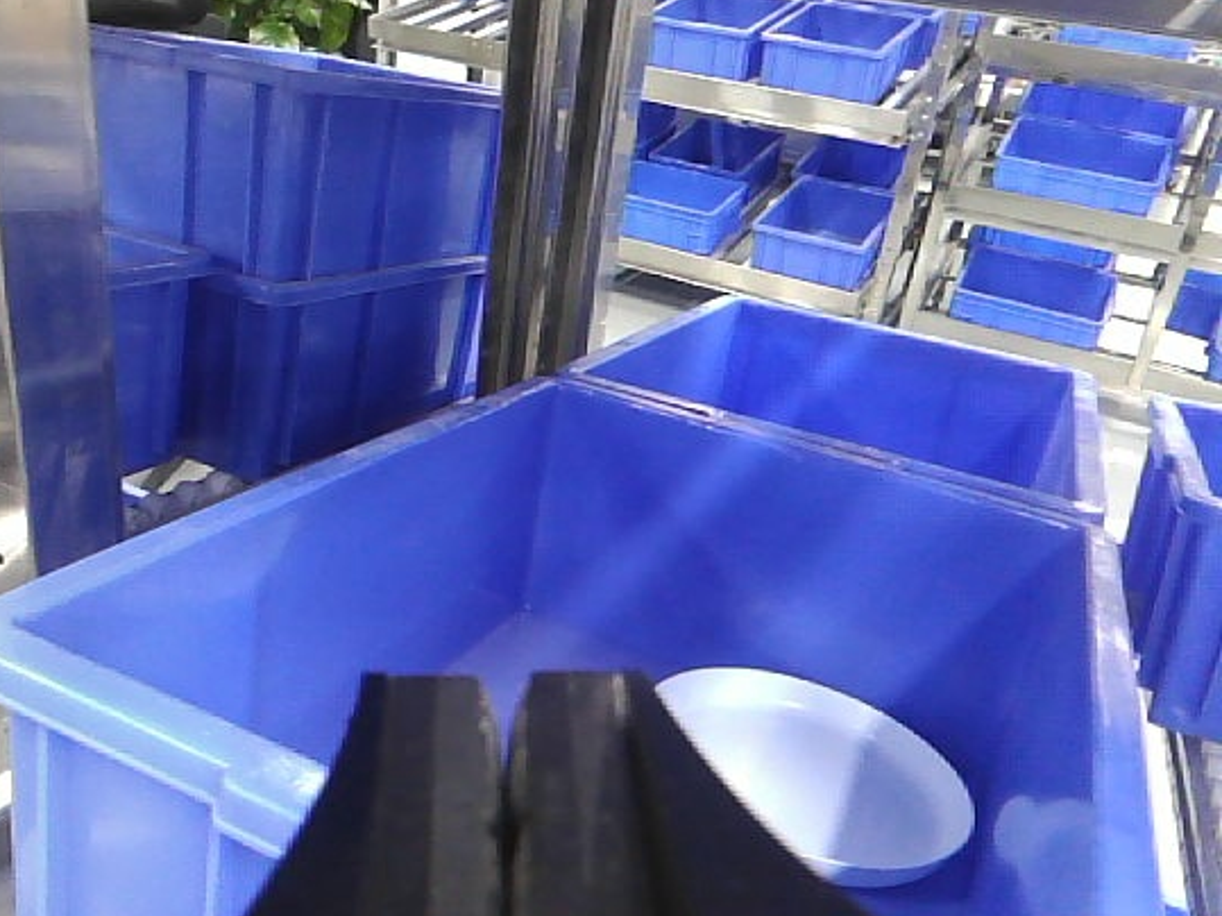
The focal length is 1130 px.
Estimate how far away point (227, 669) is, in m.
0.485
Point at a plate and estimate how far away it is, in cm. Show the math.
Position in the image: (837, 776)
Endpoints: (732, 669), (933, 869)
Apparent span = sqrt((933 - 732)**2 + (869 - 669)**2) = 284 px
Real span ~ 15.3 cm
Distance = focal length * real span / apparent span = 1130 * 15.3 / 284 = 60.9 cm
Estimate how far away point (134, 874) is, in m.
0.360
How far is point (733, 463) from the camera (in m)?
0.693
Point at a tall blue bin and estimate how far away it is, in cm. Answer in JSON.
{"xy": [1007, 425], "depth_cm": 106.3}
